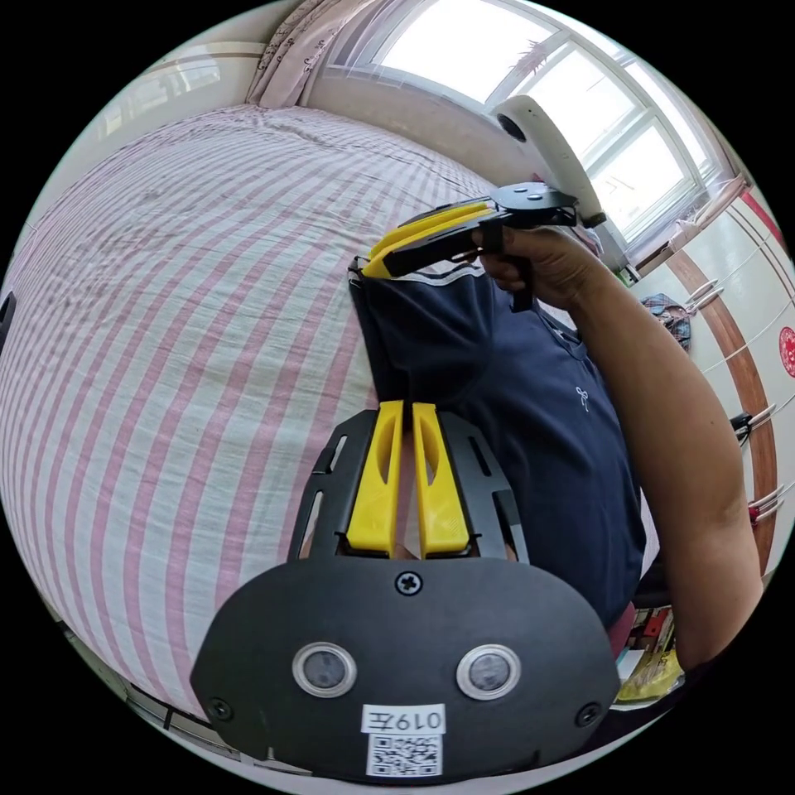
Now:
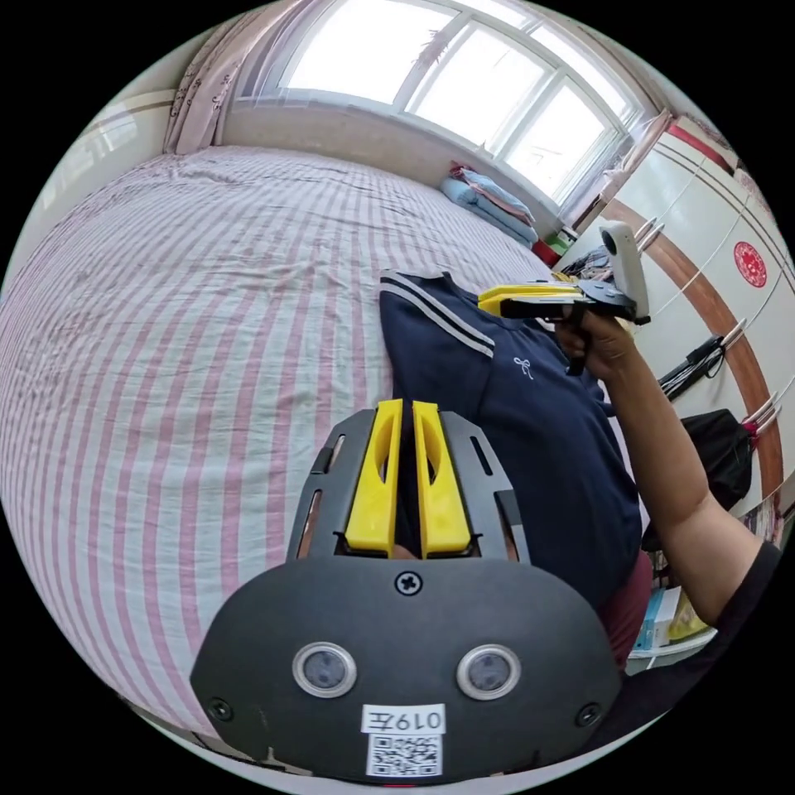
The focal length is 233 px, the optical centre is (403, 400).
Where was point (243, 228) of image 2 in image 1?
[339, 189]
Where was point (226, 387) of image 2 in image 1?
[319, 345]
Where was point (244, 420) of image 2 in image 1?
[336, 386]
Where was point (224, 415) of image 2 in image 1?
[313, 375]
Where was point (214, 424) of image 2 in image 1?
[301, 382]
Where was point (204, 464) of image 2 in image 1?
[280, 423]
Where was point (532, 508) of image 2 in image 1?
[568, 532]
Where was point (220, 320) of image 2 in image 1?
[318, 274]
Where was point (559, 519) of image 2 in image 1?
[584, 548]
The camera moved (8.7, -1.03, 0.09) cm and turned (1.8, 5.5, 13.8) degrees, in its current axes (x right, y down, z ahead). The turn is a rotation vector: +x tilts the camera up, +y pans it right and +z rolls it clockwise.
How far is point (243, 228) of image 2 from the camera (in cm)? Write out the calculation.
Match in image 1: (339, 189)
Lens distortion: too large to triangulate
Depth by eye ~ 39.0 cm
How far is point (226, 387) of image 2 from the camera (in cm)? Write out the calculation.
Match in image 1: (319, 345)
Lens distortion: too large to triangulate
Depth by eye ~ 23.3 cm
